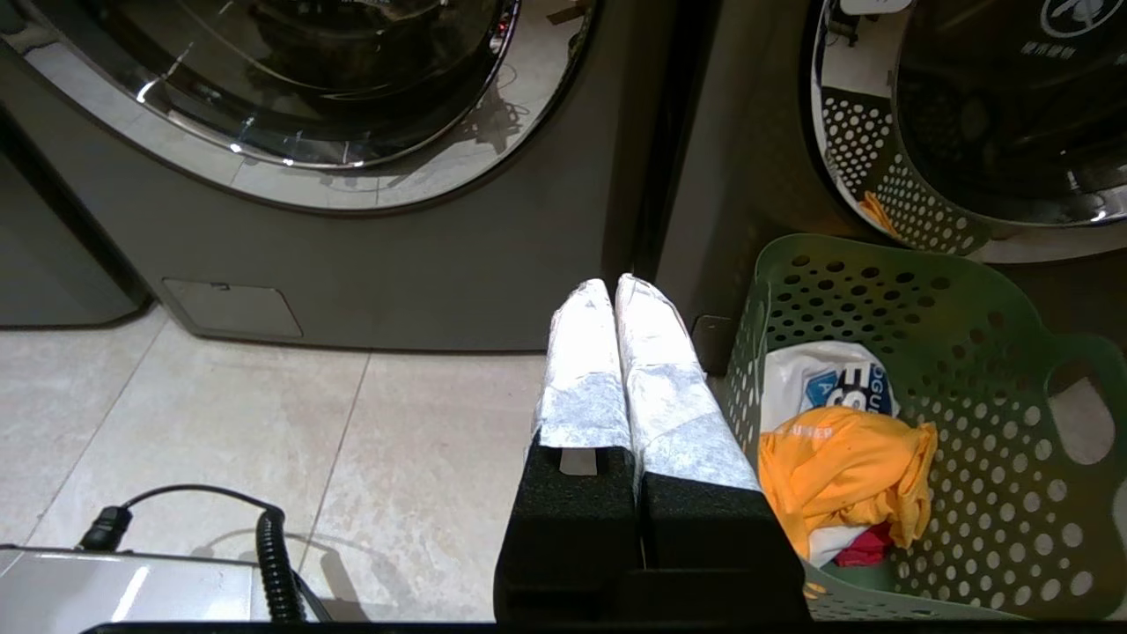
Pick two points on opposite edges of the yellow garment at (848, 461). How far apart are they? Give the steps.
True span ≈ 13.1 cm
Edges: (842, 407), (855, 525)
Span in pixels = sqrt((855 - 842)^2 + (525 - 407)^2) = 119 px
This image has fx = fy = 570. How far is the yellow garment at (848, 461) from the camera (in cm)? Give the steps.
Distance = focal length * true span / span in pixels = 570 * 13.1 / 119 = 62.7 cm
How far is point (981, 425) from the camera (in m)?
0.619
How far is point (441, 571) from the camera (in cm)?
68.7
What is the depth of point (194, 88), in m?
0.548
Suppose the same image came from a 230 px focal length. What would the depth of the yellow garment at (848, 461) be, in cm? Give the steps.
Distance = focal length * true span / span in pixels = 230 * 13.1 / 119 = 25.3 cm
